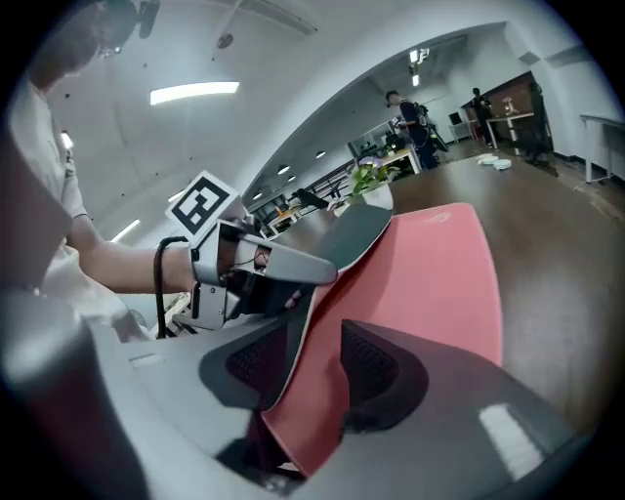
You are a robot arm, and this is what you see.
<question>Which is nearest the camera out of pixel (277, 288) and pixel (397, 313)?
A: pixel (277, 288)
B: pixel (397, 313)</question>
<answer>B</answer>
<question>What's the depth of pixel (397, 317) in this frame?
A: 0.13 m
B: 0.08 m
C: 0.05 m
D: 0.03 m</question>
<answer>A</answer>
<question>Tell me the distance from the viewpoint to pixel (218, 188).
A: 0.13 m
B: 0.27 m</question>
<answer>A</answer>
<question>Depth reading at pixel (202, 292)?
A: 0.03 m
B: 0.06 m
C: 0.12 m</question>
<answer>C</answer>
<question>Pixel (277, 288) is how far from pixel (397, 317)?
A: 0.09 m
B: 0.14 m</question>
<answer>B</answer>
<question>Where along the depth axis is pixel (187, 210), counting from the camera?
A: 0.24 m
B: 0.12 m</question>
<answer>B</answer>
